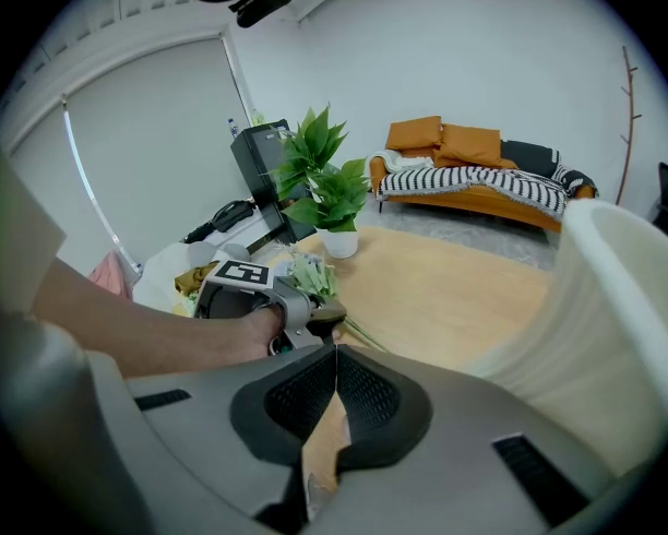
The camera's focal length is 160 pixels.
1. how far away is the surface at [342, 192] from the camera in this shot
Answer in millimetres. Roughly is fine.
321
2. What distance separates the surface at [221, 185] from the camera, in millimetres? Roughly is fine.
1435
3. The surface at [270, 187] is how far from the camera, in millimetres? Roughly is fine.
1172
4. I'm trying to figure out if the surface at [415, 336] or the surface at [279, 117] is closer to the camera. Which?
surface at [415, 336]
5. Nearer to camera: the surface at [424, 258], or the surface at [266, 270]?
surface at [266, 270]
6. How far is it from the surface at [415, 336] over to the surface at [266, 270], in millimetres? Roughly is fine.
233
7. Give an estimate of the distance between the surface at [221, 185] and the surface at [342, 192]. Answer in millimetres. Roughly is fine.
1791
